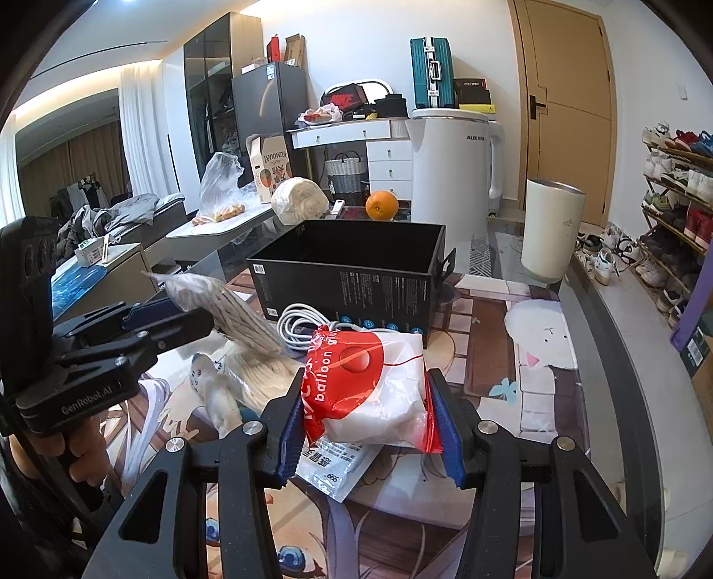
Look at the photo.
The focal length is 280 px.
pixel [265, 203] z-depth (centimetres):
119.6
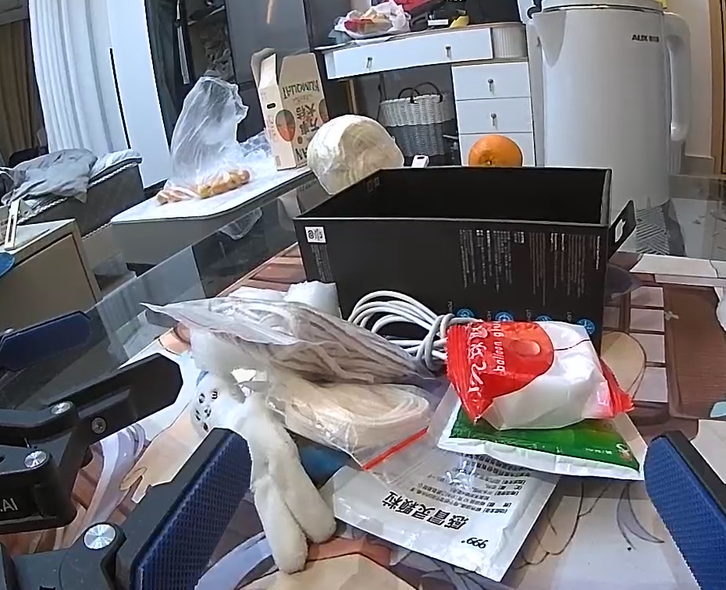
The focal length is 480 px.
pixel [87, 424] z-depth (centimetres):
12.7
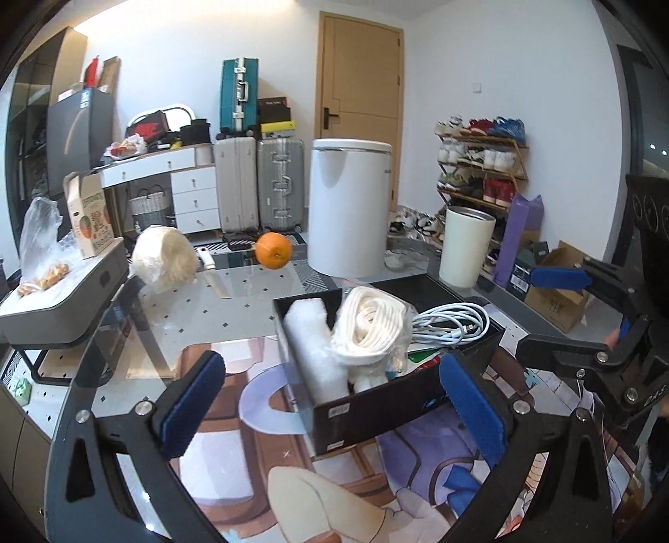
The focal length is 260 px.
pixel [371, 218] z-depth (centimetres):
40.1
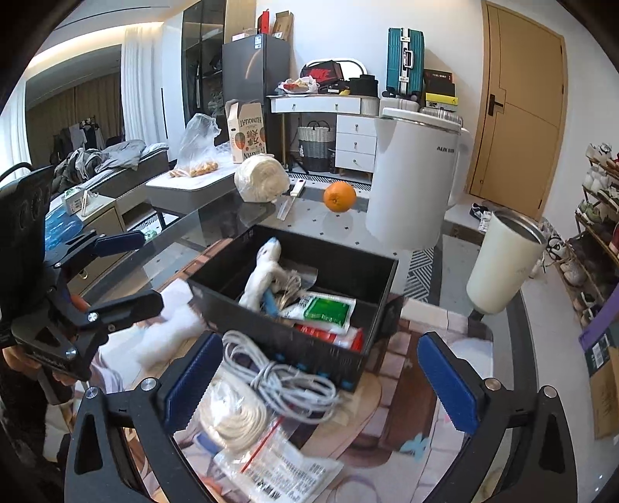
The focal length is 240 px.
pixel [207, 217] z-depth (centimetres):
46.3
